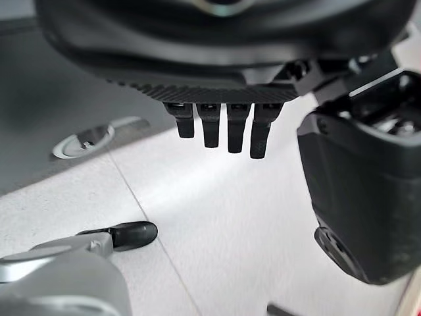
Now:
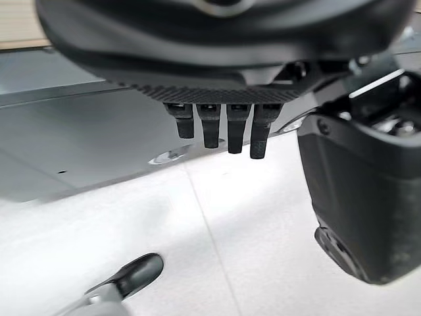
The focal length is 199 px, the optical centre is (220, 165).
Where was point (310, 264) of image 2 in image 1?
[259, 234]
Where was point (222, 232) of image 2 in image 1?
[162, 219]
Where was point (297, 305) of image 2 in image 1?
[249, 275]
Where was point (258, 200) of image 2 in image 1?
[199, 180]
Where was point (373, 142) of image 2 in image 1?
on the gripper
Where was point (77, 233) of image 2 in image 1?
out of view
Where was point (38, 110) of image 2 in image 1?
out of view
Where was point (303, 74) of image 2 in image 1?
on the gripper
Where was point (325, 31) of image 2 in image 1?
on the gripper
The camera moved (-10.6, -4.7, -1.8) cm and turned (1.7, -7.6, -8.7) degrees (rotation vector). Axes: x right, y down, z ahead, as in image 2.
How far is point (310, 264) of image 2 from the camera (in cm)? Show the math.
Same point in image 1: (259, 234)
Lens distortion: small
With the camera's turn undone = (259, 234) rotated by (-1.7, 7.6, 8.7) degrees = (276, 250)
Shift in x = 276 - 310 = -34 px
Pixels from centre = 276 - 220 = 56 px
Depth = (focal length · move right - pixels from centre · move ahead) / shift = (199 · (-10.6) - 56 · (-1.8)) / (-34) = (-2109.4 - (-100.8)) / (-34) = -2008.6 / (-34) = 59.1 cm
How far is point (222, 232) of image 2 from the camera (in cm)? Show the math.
Same point in image 1: (162, 219)
Lens distortion: small
With the camera's turn undone = (162, 219) rotated by (-1.7, 7.6, 8.7) degrees = (182, 216)
Shift in x = 182 - 222 = -40 px
Pixels from centre = 182 - 220 = -38 px
Depth = (focal length · move right - pixels from centre · move ahead) / shift = (199 · (-10.6) - (-38) · (-1.8)) / (-40) = (-2109.4 - 68.4) / (-40) = -2177.8 / (-40) = 54.4 cm
